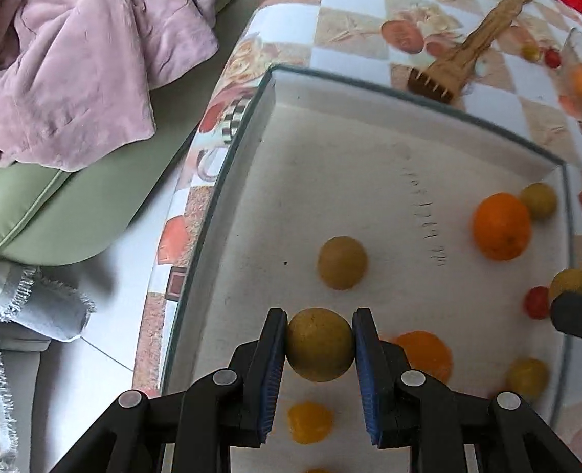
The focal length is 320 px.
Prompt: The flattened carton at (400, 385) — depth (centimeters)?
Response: I don't see any flattened carton in this image.

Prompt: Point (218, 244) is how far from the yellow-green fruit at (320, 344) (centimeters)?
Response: Approximately 8.4 cm.

